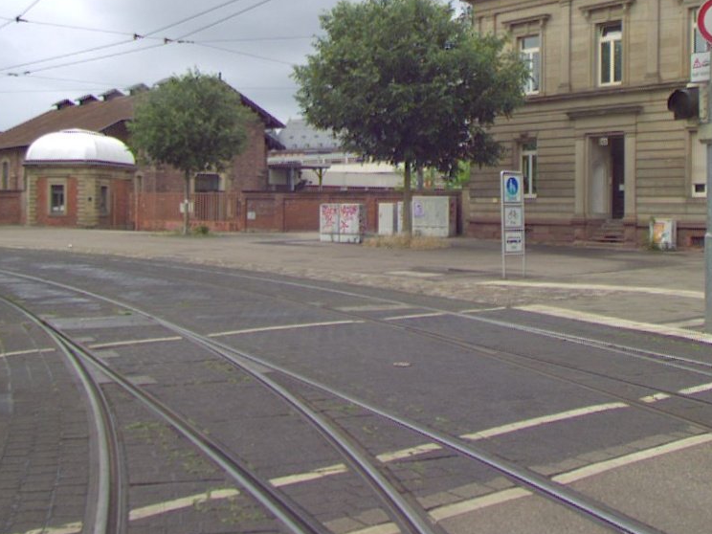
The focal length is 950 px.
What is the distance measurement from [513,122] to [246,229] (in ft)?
52.4

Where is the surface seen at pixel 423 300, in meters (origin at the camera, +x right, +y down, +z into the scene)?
(1.09, 0.53, 15.64)

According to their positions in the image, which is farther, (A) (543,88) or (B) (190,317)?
(A) (543,88)

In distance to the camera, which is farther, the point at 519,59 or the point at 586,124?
the point at 519,59

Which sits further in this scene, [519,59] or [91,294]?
[519,59]

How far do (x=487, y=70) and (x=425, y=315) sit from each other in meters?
18.5

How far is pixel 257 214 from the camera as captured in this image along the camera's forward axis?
46.7m

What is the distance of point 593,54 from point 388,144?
28.0ft

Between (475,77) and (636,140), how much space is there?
6127mm

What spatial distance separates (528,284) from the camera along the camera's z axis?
64.5 feet

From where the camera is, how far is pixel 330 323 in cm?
1240

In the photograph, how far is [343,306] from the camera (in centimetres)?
1457

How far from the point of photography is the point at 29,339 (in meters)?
10.9

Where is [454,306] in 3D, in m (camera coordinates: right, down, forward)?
(1.51, 0.58, 14.85)

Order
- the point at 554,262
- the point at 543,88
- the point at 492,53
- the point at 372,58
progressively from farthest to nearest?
the point at 543,88 → the point at 492,53 → the point at 372,58 → the point at 554,262

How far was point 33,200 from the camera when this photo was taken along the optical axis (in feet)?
163

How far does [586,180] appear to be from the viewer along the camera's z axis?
3428 centimetres

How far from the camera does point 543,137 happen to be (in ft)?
117

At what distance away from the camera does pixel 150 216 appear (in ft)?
165

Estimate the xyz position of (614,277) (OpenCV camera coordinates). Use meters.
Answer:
(5.75, 0.19, 21.43)

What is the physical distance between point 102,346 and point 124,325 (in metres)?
1.80

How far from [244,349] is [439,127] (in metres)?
22.1

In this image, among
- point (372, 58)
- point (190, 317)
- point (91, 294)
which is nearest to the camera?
point (190, 317)
